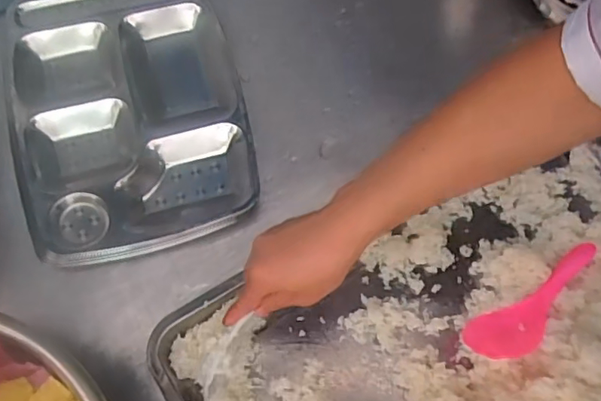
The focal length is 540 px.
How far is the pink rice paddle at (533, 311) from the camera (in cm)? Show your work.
Edge pixels: (461, 342), (596, 248)
Actual size ≈ 17.3 cm
Size in the image = √((596 − 461)² + (342 − 248)²) = 165 px
Distance from the camera = focal length × actual size / size in the image = 540 × 17.3 / 165 = 56.6 cm
